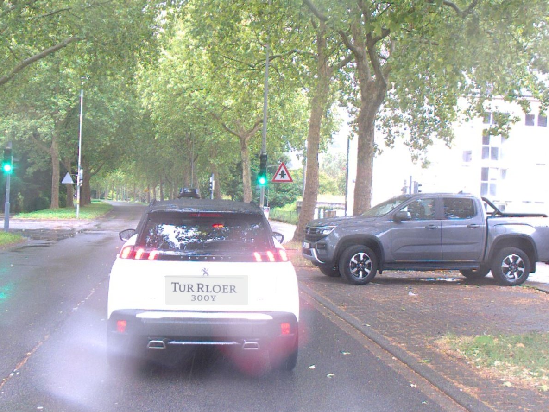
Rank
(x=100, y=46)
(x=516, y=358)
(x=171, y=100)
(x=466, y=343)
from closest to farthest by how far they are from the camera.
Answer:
(x=516, y=358)
(x=466, y=343)
(x=100, y=46)
(x=171, y=100)

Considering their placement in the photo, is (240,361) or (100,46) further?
(100,46)

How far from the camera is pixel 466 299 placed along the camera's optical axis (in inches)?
509

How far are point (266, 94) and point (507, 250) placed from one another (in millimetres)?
20376

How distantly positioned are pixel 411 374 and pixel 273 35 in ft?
56.6

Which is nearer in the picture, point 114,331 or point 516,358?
point 114,331

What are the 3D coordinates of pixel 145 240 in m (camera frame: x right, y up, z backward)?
(-1.10, -0.28, -6.33)

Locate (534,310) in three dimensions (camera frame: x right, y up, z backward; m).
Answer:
(4.00, -1.54, -11.90)

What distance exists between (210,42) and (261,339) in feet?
90.5

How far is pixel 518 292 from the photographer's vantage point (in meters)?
14.5

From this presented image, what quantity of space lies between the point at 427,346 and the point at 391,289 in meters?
6.08

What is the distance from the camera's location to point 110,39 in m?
29.0

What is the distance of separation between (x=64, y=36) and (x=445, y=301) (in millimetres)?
26713

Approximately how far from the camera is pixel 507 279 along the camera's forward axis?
1571 cm

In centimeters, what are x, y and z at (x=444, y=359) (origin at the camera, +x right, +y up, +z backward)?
(169, -146, -763)

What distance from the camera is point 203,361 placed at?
6.23 metres

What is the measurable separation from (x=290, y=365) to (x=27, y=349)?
9.53 feet

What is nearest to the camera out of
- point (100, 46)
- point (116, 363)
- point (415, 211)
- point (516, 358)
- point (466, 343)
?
point (116, 363)

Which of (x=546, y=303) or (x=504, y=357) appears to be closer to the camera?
(x=504, y=357)

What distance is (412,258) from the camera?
50.3ft

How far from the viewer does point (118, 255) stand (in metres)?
6.26

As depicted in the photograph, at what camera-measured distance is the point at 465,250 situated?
15.6 meters

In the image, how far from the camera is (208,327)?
626 centimetres
